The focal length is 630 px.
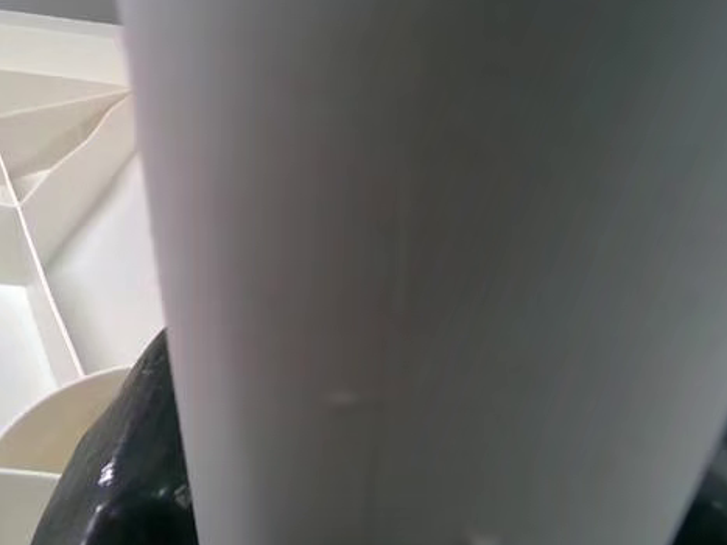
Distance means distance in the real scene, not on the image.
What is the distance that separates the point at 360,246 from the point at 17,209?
0.922ft

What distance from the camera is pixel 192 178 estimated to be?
0.051 meters

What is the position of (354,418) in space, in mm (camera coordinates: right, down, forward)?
(-1, 12, 55)

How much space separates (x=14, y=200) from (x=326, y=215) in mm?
297

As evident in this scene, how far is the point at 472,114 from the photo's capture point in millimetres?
44

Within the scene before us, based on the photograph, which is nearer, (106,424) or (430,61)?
(430,61)

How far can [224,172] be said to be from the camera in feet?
0.161

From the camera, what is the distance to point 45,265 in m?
0.268

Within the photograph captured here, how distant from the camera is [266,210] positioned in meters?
0.049

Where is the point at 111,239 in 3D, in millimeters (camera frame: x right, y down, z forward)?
(-123, -16, 298)

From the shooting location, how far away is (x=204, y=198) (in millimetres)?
51

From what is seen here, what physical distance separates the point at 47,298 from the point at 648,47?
0.797 feet

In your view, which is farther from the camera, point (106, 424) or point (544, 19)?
point (106, 424)

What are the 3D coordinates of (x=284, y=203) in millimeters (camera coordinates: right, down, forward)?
(-6, -5, 48)

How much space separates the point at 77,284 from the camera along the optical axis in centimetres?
26.1

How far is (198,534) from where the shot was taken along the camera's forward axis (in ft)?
0.201

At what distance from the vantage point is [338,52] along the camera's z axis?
4.3 cm
